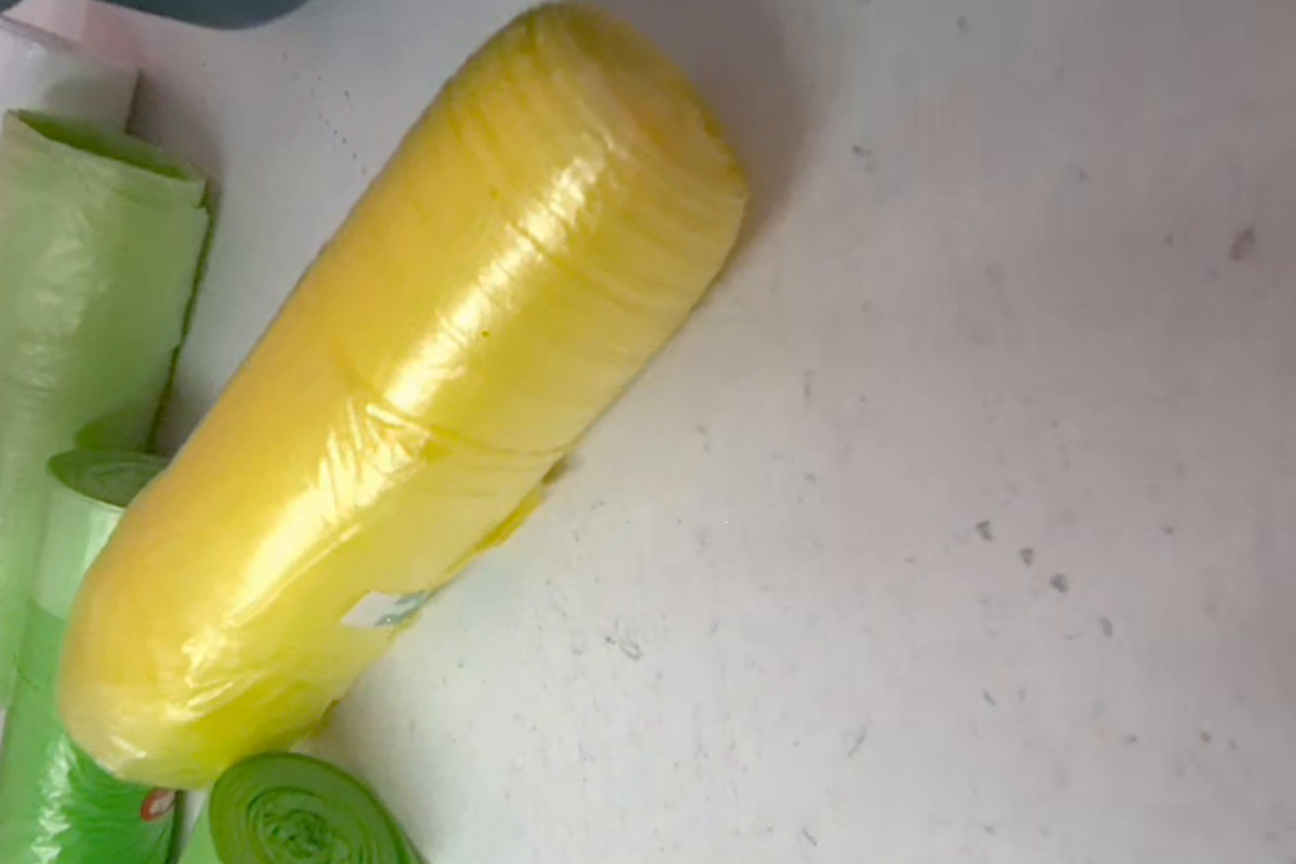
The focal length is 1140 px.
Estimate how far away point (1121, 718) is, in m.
0.144
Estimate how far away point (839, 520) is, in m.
0.171
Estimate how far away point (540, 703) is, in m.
0.212
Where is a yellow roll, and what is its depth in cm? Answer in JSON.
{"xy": [540, 231], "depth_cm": 16.3}
